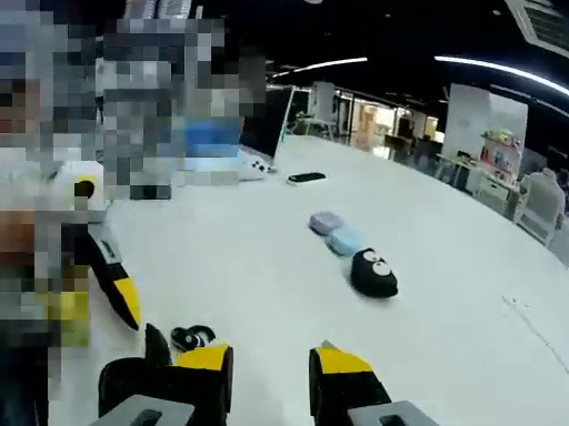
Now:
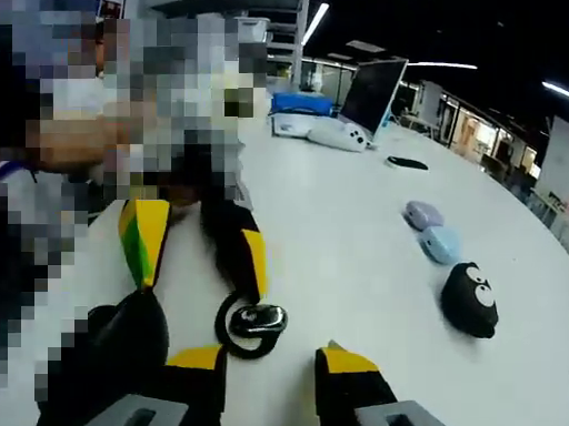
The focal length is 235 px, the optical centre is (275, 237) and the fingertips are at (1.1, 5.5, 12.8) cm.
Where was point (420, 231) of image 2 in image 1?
[324, 235]
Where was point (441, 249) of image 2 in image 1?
[343, 245]
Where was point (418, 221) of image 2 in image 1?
[321, 228]
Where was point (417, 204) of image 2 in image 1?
[318, 216]
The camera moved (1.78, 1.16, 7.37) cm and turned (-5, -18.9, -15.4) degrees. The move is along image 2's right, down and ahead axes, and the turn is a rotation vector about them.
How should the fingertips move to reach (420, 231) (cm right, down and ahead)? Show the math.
Same point in image 1: (324, 235)
Lens distortion: too large to triangulate
Estimated depth: about 24.4 cm
Right of the camera: about 17.5 cm
Down from the camera: about -0.7 cm
Offset = (right, down, depth) - fingertips = (17.5, -0.7, 24.4) - (1.1, 5.5, 12.8) = (16.4, -6.2, 11.6) cm
Would the fingertips close on that exact spot? no
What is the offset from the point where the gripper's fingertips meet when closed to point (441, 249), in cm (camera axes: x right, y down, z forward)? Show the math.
Same point in image 1: (343, 245)
Lens distortion: too large to triangulate
Estimated depth: about 19.3 cm
Right of the camera: about 16.7 cm
Down from the camera: about 1.2 cm
Offset = (right, down, depth) - fingertips = (16.7, 1.2, 19.3) - (1.1, 5.5, 12.8) = (15.6, -4.3, 6.5) cm
Would the fingertips close on that exact spot? no
